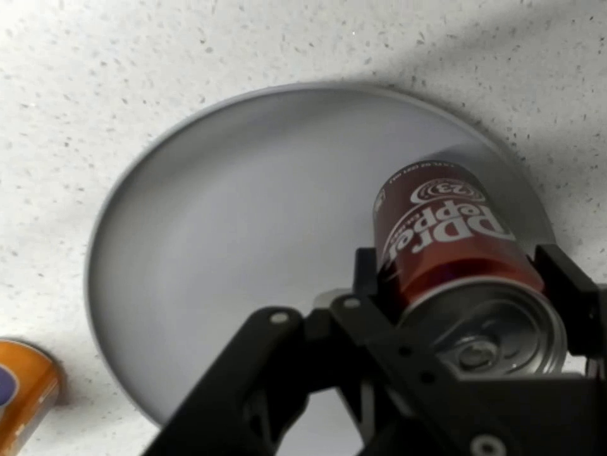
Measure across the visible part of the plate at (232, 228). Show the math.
True span ≈ 22.5 cm
Edges: (87, 311), (475, 130)
Span in the image = √((475 - 87)² + (311 - 130)²) = 428 px
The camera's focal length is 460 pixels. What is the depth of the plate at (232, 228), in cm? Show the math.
Distance from the camera = focal length × true span / span in the image = 460 × 22.5 / 428 = 24.2 cm
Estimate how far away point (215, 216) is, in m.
0.247
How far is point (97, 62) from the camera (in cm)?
21.5
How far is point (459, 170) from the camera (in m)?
0.211
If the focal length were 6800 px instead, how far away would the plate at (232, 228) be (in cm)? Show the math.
Distance from the camera = focal length × true span / span in the image = 6800 × 22.5 / 428 = 357.5 cm
